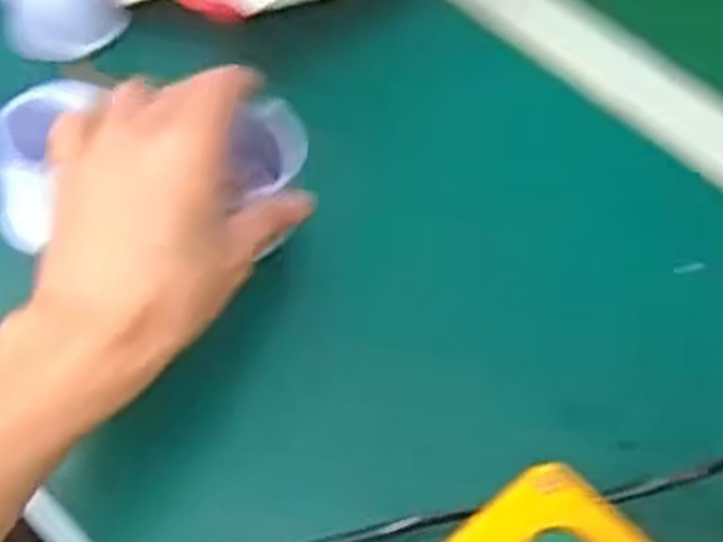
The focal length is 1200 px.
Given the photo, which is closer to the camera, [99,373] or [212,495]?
[99,373]

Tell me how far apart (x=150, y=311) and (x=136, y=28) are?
0.243 m

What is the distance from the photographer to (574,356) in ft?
1.761

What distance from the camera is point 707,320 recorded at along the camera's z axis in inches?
21.32

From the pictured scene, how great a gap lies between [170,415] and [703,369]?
23.1 cm

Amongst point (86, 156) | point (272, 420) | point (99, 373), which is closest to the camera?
point (99, 373)

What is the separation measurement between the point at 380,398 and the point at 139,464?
0.358 feet

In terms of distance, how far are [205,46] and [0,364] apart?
264mm

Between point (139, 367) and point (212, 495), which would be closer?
point (139, 367)

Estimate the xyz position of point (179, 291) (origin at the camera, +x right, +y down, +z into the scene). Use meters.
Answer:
(-0.066, 0.008, 0.426)

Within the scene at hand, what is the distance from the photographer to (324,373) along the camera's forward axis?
20.89 inches

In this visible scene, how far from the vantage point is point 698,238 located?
22.17 inches

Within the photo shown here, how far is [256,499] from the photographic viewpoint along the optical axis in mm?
491

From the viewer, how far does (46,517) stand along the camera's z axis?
465mm

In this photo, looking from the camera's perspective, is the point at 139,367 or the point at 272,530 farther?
the point at 272,530

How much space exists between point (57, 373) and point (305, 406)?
6.15 inches

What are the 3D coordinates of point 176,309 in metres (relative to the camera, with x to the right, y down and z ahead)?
(-0.067, 0.014, 0.425)

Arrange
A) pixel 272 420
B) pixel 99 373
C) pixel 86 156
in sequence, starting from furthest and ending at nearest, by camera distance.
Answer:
1. pixel 272 420
2. pixel 86 156
3. pixel 99 373

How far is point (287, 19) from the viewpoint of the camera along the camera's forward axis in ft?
2.020

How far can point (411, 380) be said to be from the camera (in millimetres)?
531

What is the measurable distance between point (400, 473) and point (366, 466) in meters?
0.015

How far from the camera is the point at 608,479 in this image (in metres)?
0.492

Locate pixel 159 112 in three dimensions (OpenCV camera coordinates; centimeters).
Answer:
(-7.8, -6.0, 46.1)
